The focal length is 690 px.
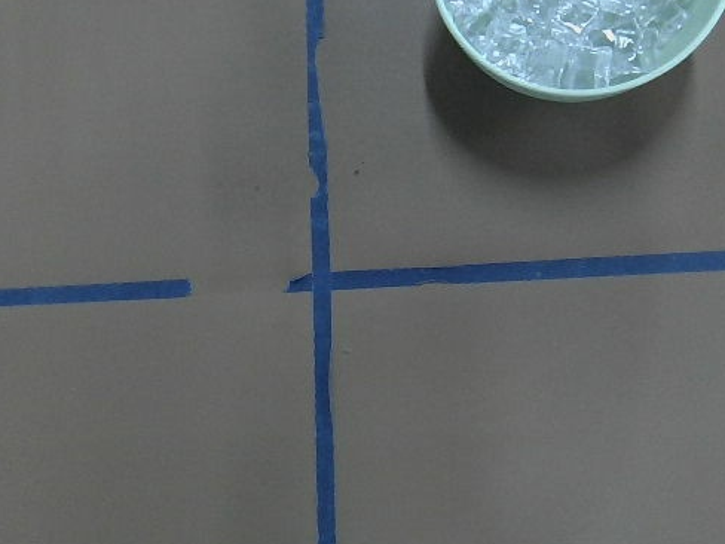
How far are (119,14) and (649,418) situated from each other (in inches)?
14.18

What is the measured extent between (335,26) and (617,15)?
147mm

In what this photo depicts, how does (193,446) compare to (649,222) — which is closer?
(649,222)

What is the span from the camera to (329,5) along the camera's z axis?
374 mm

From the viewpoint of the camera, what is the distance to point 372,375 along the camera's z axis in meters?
0.36

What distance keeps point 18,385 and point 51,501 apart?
66mm

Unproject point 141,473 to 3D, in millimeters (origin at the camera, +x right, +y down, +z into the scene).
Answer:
(-118, 108, 375)

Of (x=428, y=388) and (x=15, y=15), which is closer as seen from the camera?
(x=428, y=388)

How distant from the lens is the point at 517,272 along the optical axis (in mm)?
349

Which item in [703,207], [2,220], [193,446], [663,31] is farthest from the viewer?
[2,220]

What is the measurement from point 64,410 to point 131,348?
5.1 centimetres

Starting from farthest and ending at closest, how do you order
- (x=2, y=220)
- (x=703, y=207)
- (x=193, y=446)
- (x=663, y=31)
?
(x=2, y=220) → (x=193, y=446) → (x=703, y=207) → (x=663, y=31)

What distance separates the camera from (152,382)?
377 mm

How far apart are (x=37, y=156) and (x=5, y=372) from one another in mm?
122

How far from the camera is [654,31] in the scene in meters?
0.31

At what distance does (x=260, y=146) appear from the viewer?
0.38m

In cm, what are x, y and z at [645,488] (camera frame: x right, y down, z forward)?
(14.0, 10.7, 33.3)

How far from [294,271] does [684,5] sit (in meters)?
0.23

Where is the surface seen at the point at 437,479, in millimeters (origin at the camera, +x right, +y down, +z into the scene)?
(38, 106, 349)

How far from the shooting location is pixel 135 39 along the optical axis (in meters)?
0.39

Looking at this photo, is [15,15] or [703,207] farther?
[15,15]

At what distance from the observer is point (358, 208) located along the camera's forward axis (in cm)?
36.4

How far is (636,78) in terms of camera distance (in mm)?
291
